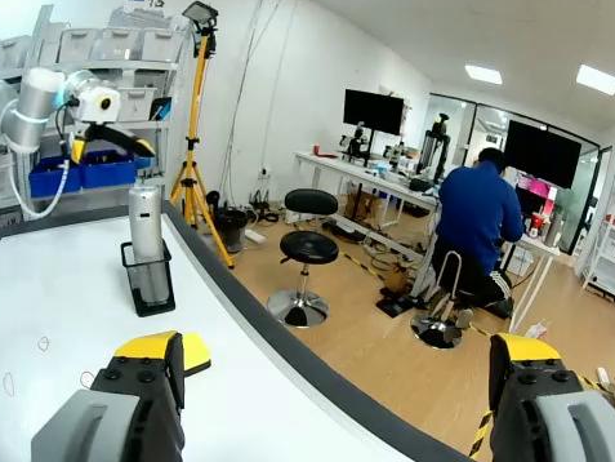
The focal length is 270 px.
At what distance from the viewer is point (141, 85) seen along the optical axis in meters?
1.56

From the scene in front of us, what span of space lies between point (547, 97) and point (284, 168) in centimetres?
454.0

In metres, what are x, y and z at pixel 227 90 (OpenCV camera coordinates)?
(-0.827, -1.368, 2.370)

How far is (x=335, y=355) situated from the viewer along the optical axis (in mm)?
1340

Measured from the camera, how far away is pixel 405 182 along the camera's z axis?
6.413 feet

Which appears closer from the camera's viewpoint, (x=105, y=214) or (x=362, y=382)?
(x=105, y=214)

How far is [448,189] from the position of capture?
1.29m

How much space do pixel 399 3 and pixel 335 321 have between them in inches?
126.03

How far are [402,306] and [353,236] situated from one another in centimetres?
109.0

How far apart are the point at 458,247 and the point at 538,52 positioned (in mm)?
2876

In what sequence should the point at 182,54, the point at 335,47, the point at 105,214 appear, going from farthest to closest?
the point at 335,47 > the point at 182,54 > the point at 105,214

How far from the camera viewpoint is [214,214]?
201.7 cm

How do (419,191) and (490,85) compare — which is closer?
(419,191)

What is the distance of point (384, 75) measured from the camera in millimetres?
3837

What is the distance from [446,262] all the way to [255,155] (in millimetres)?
2320

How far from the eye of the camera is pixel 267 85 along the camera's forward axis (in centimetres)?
263.3

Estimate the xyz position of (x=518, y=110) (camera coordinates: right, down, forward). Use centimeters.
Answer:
(416.1, -240.8, 380.5)

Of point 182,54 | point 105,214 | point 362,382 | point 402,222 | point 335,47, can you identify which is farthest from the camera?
point 402,222

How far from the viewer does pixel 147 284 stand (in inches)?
14.06

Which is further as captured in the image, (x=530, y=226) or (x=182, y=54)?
(x=182, y=54)

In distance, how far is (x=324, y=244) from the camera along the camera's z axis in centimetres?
146.5

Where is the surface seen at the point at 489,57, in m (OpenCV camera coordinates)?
(2.475, -2.436, 2.583)

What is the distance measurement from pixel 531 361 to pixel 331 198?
1.52 meters
